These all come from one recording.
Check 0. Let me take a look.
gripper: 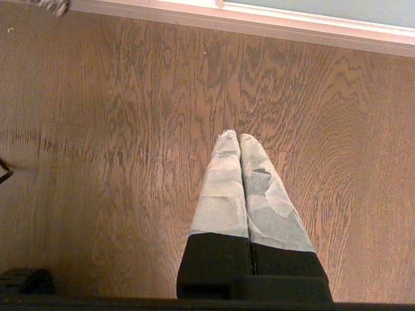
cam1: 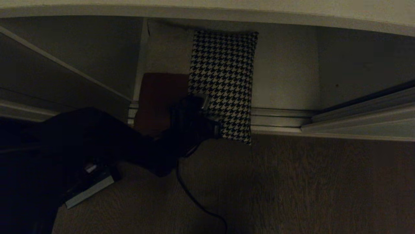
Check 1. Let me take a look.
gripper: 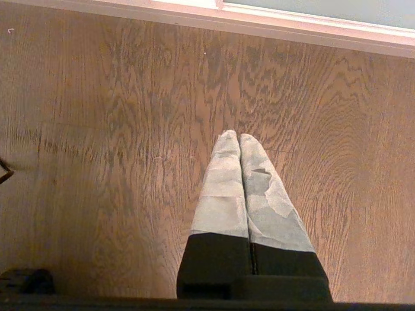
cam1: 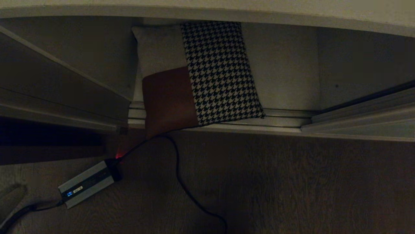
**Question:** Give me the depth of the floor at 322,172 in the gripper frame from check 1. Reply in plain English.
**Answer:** From the look of it, the floor at 322,172 in the gripper frame from check 1 is 60 cm from the camera.

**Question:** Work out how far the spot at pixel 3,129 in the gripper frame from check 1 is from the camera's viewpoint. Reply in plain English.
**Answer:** The camera sees the spot at pixel 3,129 in the gripper frame from check 1 at a depth of 58 cm.

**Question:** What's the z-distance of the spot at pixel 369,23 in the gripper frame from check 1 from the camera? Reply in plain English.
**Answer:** The camera sees the spot at pixel 369,23 in the gripper frame from check 1 at a depth of 47 cm.

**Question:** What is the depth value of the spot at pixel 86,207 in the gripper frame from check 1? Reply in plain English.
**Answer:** Seen from the camera, the spot at pixel 86,207 in the gripper frame from check 1 lies at a depth of 59 cm.

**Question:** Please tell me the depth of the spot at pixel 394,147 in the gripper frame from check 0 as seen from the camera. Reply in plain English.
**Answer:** Along the camera's viewing axis, the spot at pixel 394,147 in the gripper frame from check 0 is 59 cm out.

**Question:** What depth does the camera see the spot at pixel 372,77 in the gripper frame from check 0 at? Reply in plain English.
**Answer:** Measured from the camera, the spot at pixel 372,77 in the gripper frame from check 0 is 57 cm away.

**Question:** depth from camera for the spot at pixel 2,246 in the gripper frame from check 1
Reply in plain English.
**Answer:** The spot at pixel 2,246 in the gripper frame from check 1 appears at a camera distance of 60 cm.

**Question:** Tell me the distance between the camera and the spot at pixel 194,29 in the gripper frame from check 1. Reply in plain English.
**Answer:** The depth of the spot at pixel 194,29 in the gripper frame from check 1 is 56 cm.

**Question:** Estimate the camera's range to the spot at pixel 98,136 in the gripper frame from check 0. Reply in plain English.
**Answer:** The spot at pixel 98,136 in the gripper frame from check 0 sits 58 cm from the camera.

